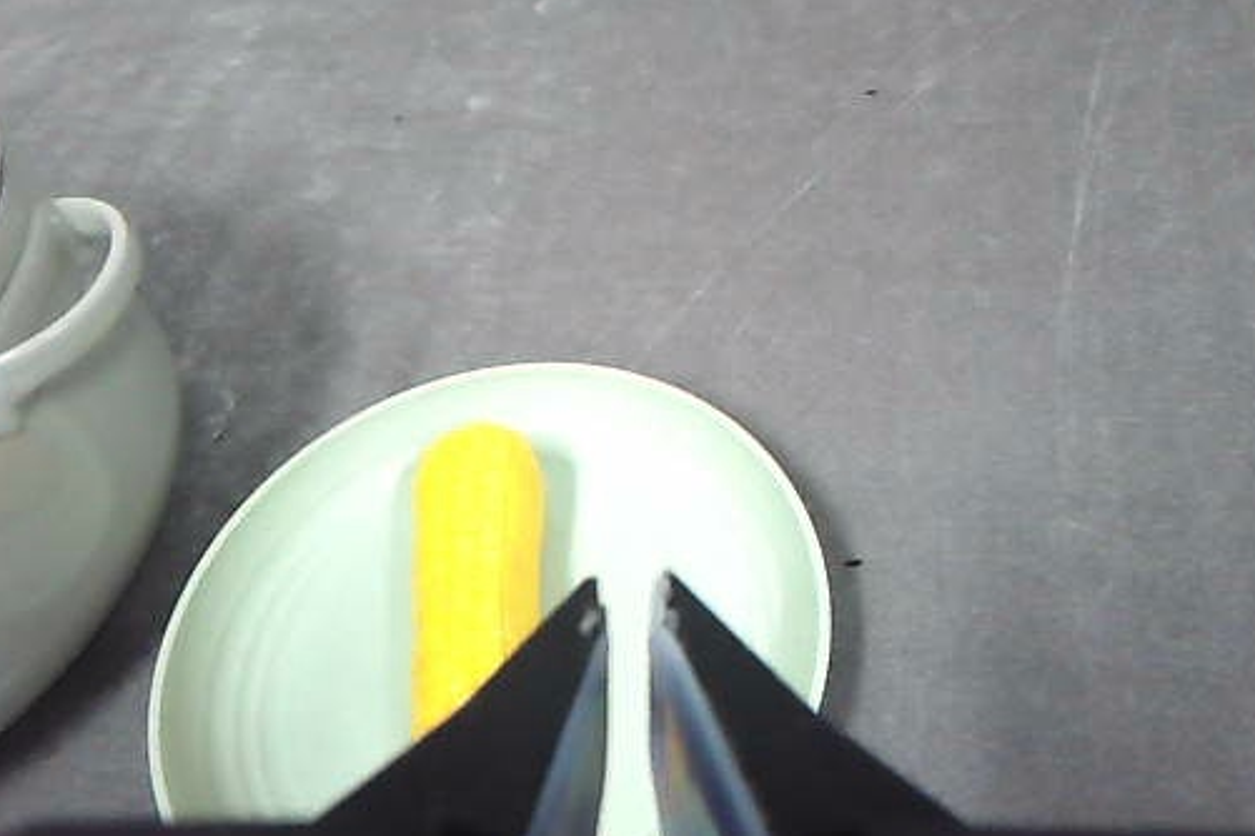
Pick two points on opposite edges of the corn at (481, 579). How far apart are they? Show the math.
True size: about 3.8 cm
Endpoints: (417, 579), (539, 579)
Size in pixels = 539 - 417 = 122 px
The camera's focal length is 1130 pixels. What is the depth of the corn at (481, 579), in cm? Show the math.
Distance from the camera = focal length * true size / size in pixels = 1130 * 3.8 / 122 = 35.2 cm
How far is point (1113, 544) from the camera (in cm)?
34.4
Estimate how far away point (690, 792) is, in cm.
9.6
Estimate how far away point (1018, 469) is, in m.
0.37
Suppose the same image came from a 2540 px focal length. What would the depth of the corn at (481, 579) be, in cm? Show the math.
Distance from the camera = focal length * true size / size in pixels = 2540 * 3.8 / 122 = 79.1 cm
